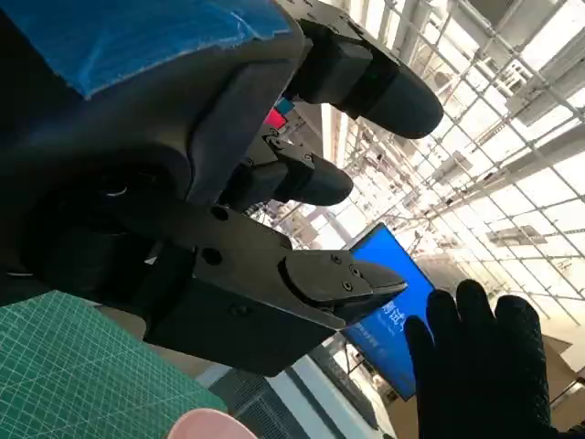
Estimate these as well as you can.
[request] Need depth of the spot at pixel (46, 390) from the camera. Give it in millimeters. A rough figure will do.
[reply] 307 millimetres
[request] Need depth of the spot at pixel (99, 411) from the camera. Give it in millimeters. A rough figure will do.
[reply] 342 millimetres
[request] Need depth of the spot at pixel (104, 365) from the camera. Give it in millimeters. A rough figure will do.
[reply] 393 millimetres
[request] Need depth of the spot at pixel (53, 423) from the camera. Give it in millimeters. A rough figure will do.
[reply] 293 millimetres
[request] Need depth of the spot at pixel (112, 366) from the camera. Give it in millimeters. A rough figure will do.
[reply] 402 millimetres
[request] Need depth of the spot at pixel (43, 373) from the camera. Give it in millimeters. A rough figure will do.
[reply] 317 millimetres
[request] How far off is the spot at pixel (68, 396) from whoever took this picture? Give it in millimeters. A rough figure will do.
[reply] 323 millimetres
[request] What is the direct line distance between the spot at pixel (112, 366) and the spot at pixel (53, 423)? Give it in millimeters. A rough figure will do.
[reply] 110 millimetres
